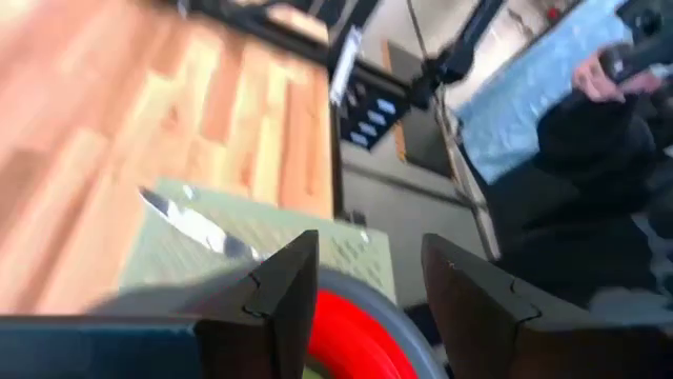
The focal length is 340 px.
How far from the camera would you say the point at (416, 42) is? Answer: 3289 mm
How far from the camera would you say the point at (278, 79) is? Answer: 664 mm
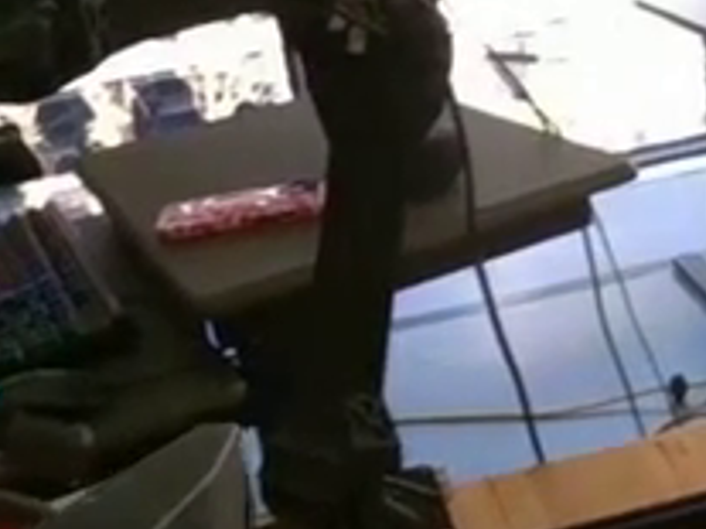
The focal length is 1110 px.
How far from the camera would you say the point at (69, 448) is? Answer: 443 mm
How far from the camera would you say the point at (151, 5) is? Answer: 517 mm
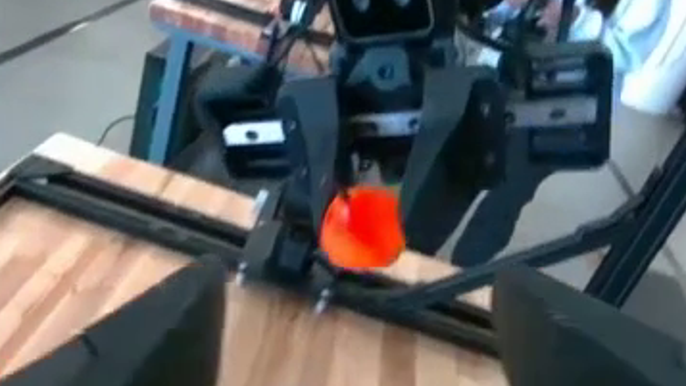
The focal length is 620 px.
How far from the camera would you say the point at (266, 237) is? Answer: 801 mm
How far from the camera would you say the point at (333, 227) is? Answer: 217 mm
